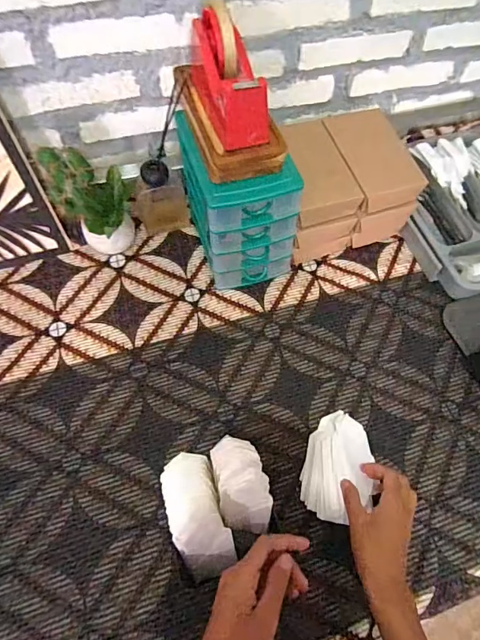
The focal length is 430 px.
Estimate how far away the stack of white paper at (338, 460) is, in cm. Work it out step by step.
Endpoints: (338, 410), (338, 524)
Real size: about 15.4 cm
Apparent size = 524 - 410 = 114 px
Distance from the camera = focal length * real size / apparent size = 430 * 15.4 / 114 = 58.1 cm
